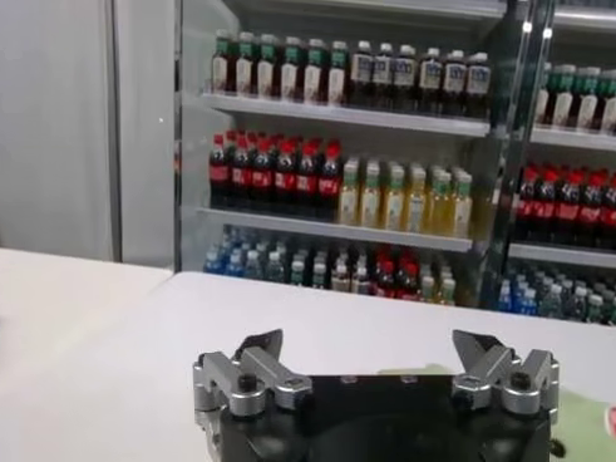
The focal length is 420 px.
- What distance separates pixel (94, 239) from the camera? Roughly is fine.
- 2.18 metres
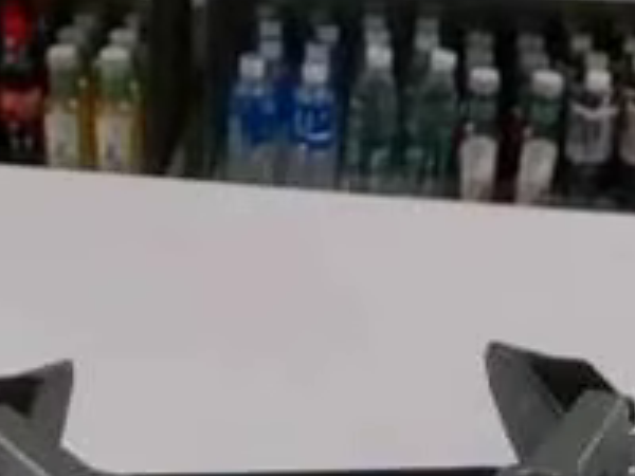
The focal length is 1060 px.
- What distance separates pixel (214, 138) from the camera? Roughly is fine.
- 1.38 metres
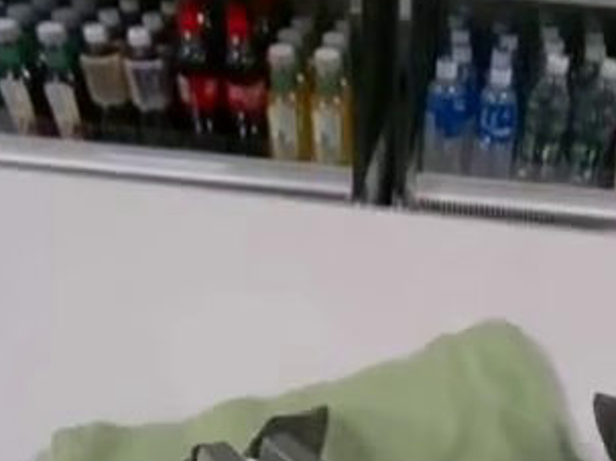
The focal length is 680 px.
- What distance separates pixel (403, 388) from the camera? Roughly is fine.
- 0.23 metres
